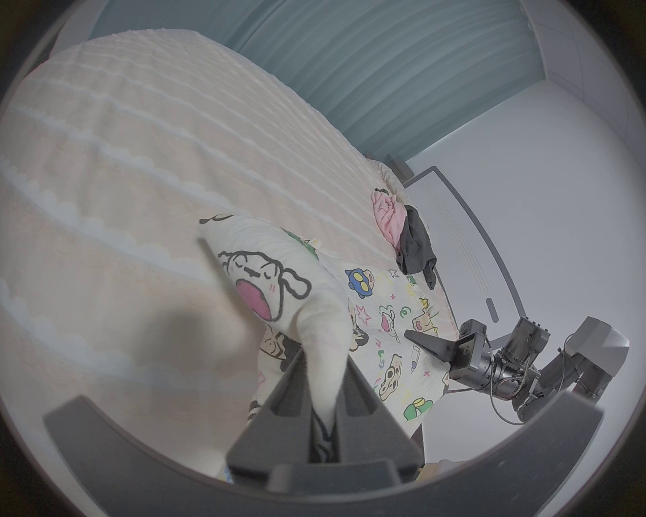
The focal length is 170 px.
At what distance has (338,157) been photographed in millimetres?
585

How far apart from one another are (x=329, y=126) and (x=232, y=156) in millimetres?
892

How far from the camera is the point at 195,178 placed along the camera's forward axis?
0.144 metres

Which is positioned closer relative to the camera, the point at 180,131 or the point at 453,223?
the point at 180,131

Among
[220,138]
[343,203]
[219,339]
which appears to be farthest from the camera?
[343,203]

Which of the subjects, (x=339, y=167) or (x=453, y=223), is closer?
(x=339, y=167)

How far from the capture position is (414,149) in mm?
1470

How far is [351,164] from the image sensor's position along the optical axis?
0.688 metres

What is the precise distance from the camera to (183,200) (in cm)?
12.7

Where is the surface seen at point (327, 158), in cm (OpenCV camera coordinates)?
(1.6, -30.6, 48.5)

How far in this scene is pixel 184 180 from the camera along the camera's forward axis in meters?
0.133

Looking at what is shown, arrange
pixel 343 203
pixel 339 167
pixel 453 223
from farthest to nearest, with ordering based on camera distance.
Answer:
pixel 453 223
pixel 339 167
pixel 343 203

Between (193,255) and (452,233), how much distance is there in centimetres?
142.0

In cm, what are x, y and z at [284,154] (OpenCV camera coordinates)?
(-7.2, -20.0, 30.0)

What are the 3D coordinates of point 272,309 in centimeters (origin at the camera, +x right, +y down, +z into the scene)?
(-2.6, 2.7, 8.8)

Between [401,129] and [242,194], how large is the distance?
5.756 feet

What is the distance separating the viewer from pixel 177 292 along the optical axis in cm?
9.9

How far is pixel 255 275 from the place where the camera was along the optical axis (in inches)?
3.65

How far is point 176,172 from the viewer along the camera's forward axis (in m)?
0.128

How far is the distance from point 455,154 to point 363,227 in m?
1.592

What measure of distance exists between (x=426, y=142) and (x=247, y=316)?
2.066m

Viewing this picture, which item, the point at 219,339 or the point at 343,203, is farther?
the point at 343,203

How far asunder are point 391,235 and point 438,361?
40.7cm
